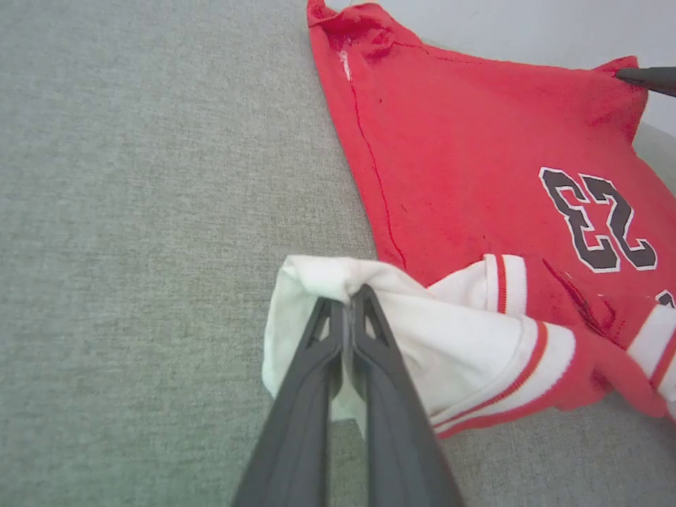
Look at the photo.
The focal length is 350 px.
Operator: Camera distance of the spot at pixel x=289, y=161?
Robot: 16.8 cm
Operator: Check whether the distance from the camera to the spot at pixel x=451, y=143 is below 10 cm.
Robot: no
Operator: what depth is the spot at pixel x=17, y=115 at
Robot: 14.2 cm
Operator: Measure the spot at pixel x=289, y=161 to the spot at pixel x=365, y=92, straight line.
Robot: 7.9 cm
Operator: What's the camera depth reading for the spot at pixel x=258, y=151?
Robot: 16.6 cm
